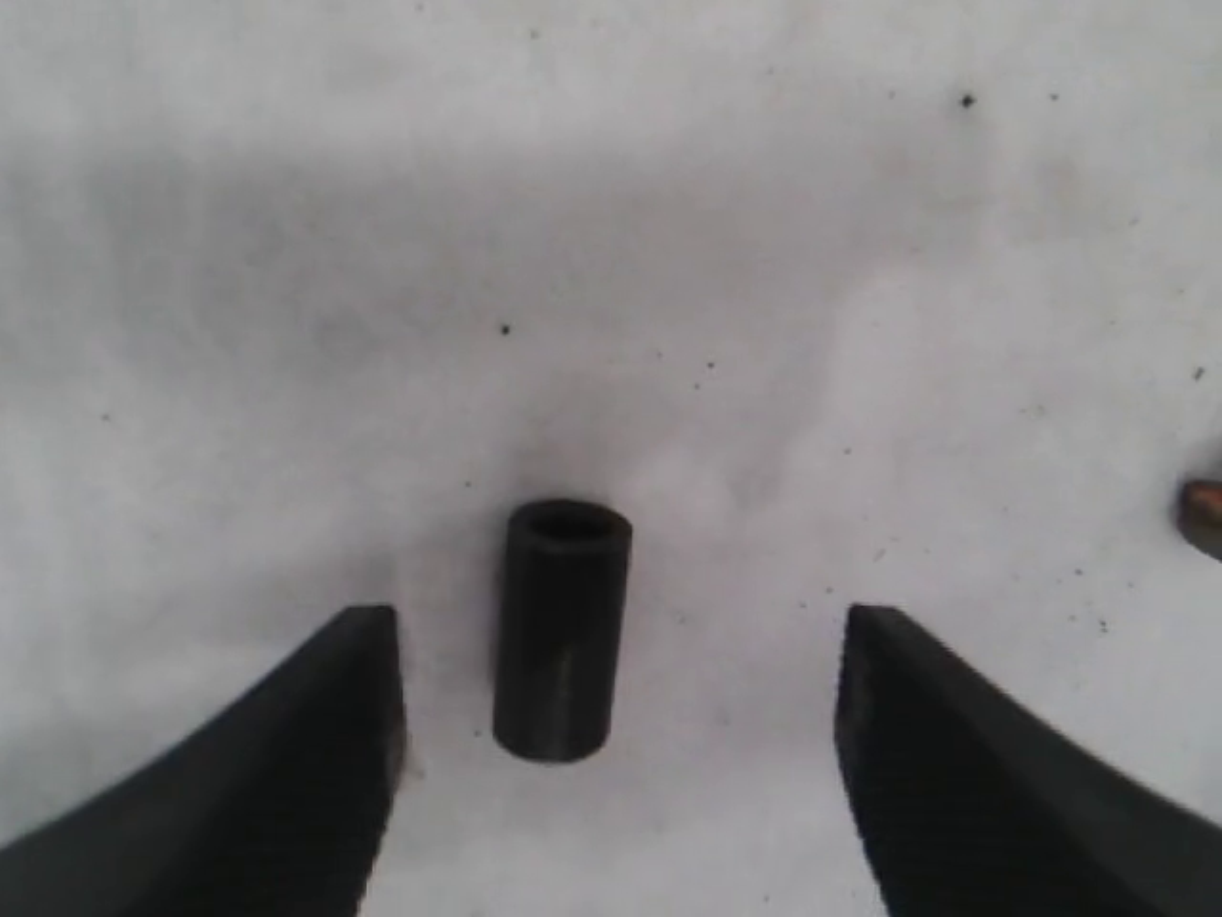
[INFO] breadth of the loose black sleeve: 0.018 m.
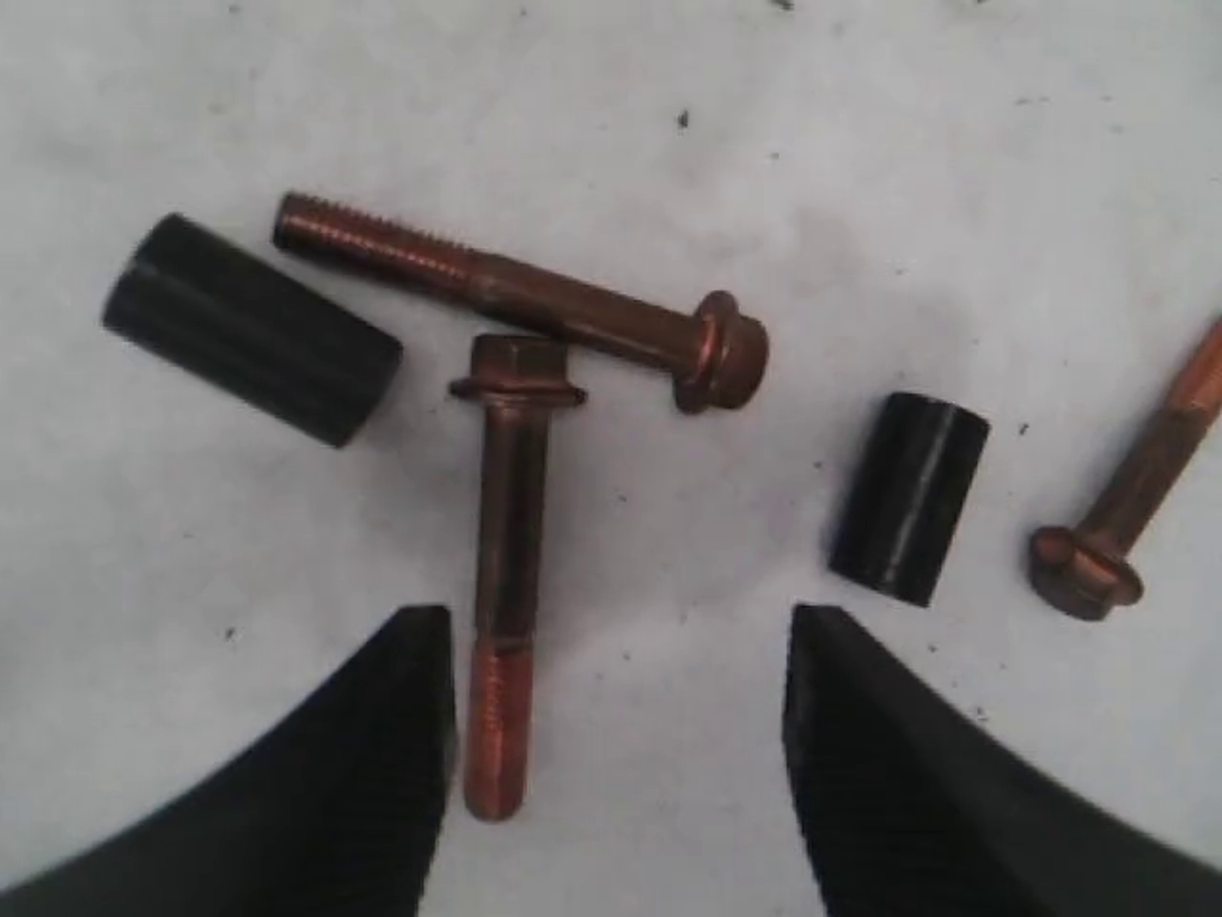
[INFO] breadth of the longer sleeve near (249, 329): 0.017 m.
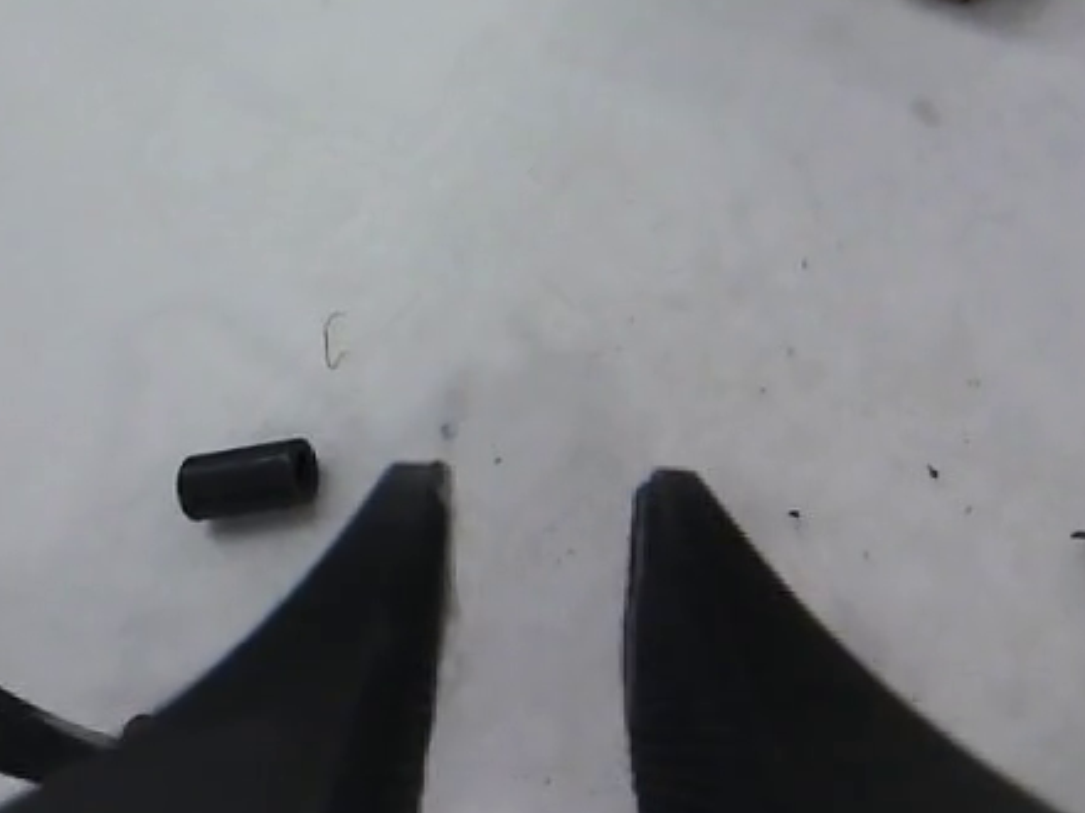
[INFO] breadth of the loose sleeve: 0.019 m.
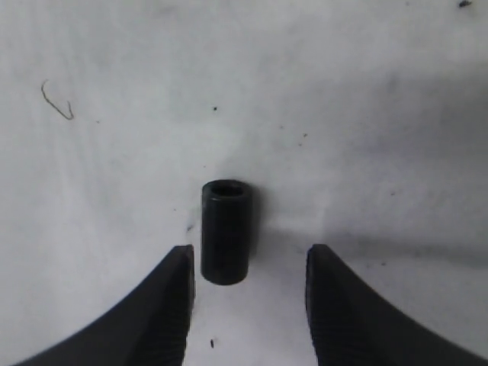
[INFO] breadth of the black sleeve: 0.018 m.
